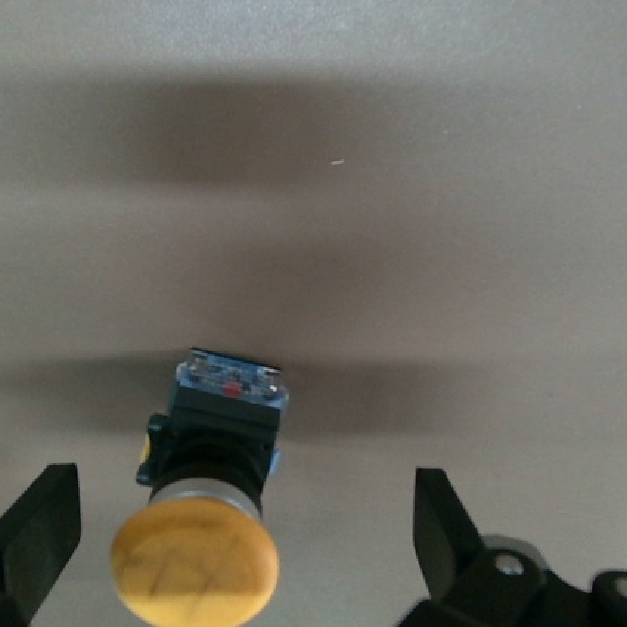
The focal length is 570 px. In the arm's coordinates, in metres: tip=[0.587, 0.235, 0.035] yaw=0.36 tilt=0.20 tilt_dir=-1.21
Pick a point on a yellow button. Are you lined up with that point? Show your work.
Yellow button: pixel (195, 558)
Going straight down, the gripper lands at: (252, 483)
Offset right in the image: about -0.011 m
Offset up in the image: about 0.008 m, after correcting for the viewing angle (in raw pixels, the point is below the landing spot)
Image right, in the arm's axes = (cos(yaw), sin(yaw)) = (cos(0.36), sin(0.36)) = (0.936, 0.352)
Image up, in the arm's axes = (-sin(yaw), cos(yaw)) = (-0.352, 0.936)
Move = offset right * image right + offset up * image up = -0.011 * (0.936, 0.352) + 0.008 * (-0.352, 0.936) = (-0.013, 0.004) m
Goal = tip + move = (0.587, 0.235) + (-0.013, 0.004) = (0.574, 0.239) m
Length of the move = sqrt((-0.013)^2 + 0.004^2) = 0.014 m
Lined up (within 0.02 m)? 0.014 < 0.02, so yes
